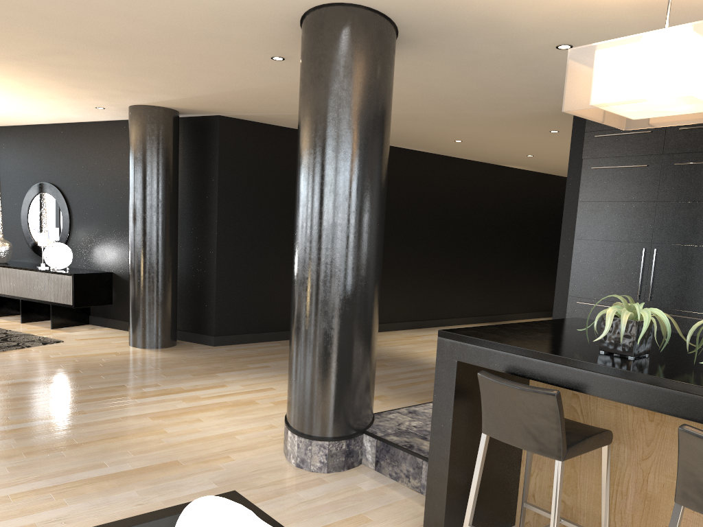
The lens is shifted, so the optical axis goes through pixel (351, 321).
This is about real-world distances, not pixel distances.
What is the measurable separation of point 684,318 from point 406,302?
4.91 m

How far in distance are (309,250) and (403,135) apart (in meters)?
4.70

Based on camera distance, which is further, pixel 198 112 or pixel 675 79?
pixel 198 112

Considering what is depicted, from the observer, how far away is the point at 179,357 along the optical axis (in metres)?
6.73

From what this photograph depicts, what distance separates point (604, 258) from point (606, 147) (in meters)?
0.96

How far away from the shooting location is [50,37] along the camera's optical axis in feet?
14.1

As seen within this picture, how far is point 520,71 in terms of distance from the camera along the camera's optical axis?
4.51 metres

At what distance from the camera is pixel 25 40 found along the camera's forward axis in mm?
4428

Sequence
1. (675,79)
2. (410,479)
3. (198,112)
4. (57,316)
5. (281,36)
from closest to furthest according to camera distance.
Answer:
(675,79) → (410,479) → (281,36) → (198,112) → (57,316)

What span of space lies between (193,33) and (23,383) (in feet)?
11.1

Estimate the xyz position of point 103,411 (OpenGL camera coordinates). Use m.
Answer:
(-1.93, -0.70, -4.72)

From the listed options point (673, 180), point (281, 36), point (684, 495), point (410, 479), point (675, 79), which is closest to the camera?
point (684, 495)

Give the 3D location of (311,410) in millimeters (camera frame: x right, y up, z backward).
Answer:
(-247, -545, -3729)

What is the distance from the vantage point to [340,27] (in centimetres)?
338

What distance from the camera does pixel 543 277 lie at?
11.7 meters

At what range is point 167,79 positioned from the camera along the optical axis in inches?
213

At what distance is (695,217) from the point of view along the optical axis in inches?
188

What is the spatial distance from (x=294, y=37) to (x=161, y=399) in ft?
9.93

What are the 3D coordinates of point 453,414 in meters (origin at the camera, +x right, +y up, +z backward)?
(0.46, -0.42, -2.74)

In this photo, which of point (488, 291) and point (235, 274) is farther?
point (488, 291)

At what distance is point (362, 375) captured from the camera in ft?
12.5

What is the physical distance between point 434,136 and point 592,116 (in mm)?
5263

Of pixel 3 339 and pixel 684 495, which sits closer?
pixel 684 495
